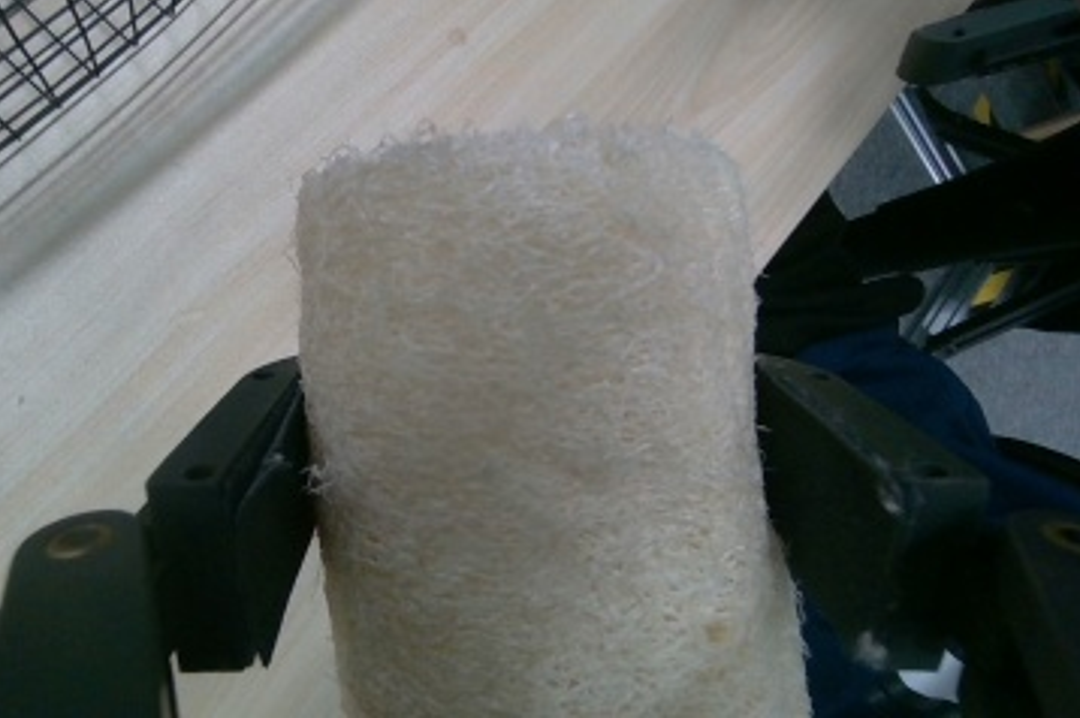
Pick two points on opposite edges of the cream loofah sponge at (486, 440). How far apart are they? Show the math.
Real size ≈ 5.3 cm
Edge pixels: (317, 460), (752, 411)
Size in the image = √((752 − 317)² + (460 − 411)²) = 438 px
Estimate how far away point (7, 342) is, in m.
0.174
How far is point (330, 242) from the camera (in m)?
0.076
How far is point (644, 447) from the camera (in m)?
0.072
